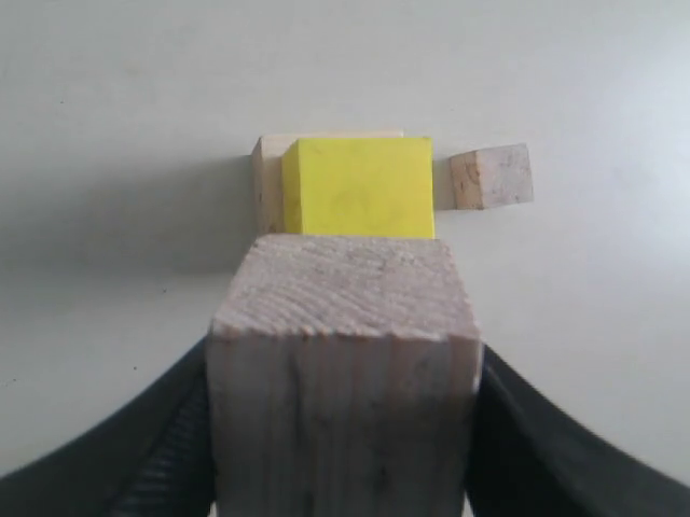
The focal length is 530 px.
The spot at pixel (x=477, y=134) sits 39 cm from the camera.
From the spot at pixel (x=327, y=207) to the spot at pixel (x=541, y=344) it is 26 cm.
Taking depth into account, the spot at pixel (x=183, y=290) and the spot at pixel (x=120, y=350) are 5 cm apart.
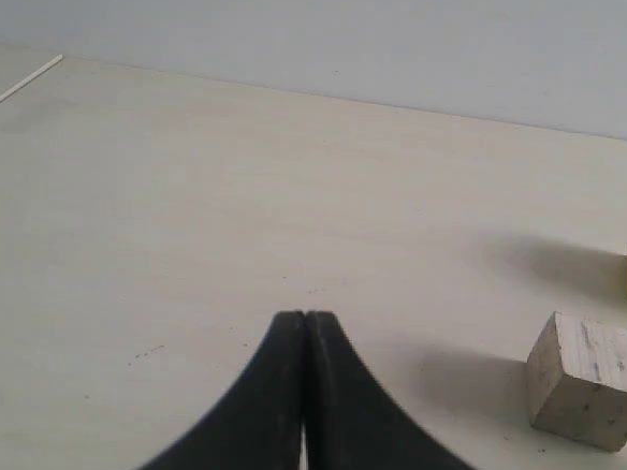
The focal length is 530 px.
The spot at pixel (x=124, y=45) sits 65 cm from the camera.
From the spot at pixel (x=69, y=181) to the spot at pixel (x=29, y=215) it is 5 cm.
Taking depth into account, the spot at pixel (x=534, y=194) and the spot at pixel (x=187, y=365) are 38 cm apart.
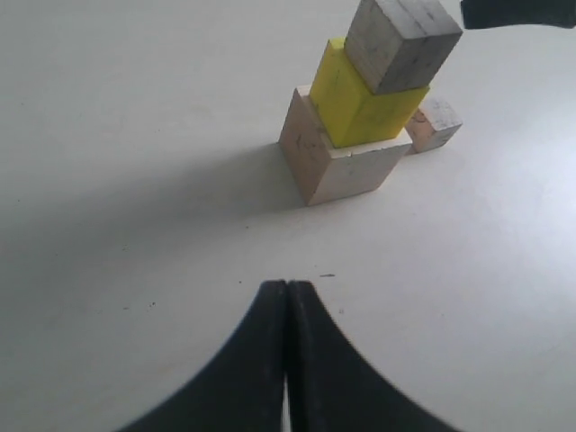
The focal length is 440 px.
The spot at pixel (x=229, y=231) sits 39 cm from the camera.
From the spot at pixel (x=271, y=411) to the spot at pixel (x=337, y=274) it is 33 cm.
Taking depth into account, the spot at pixel (x=238, y=171) and the spot at pixel (x=229, y=231) are 6 cm apart.
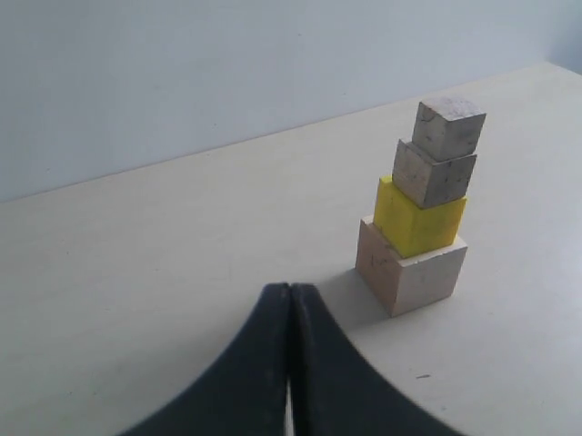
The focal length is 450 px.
The spot at pixel (x=324, y=128) sits 80 cm from the camera.
From the spot at pixel (x=428, y=415) to the spot at pixel (x=106, y=305) it is 50 cm.
Taking depth into account, the spot at pixel (x=525, y=292) and the spot at pixel (x=324, y=128) are 42 cm apart.
